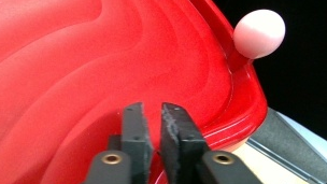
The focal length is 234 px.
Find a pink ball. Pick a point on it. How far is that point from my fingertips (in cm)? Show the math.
Where the fingertips would meet: at (150, 123), depth ≈ 11.2 cm
Pink ball: at (259, 33), depth ≈ 15.9 cm
Ahead = object depth − fingertip depth = 15.9 − 11.2 = 4.7 cm
Right of the fingertips ≈ 8.0 cm
Down from the fingertips ≈ -6.1 cm
Straight-line distance = √(ahead² + right² + down²) = √(4.7² + 8.0² + (-6.1)²) = 11.1 cm
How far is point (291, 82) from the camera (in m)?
1.107
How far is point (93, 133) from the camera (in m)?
0.112
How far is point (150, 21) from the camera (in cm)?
15.9
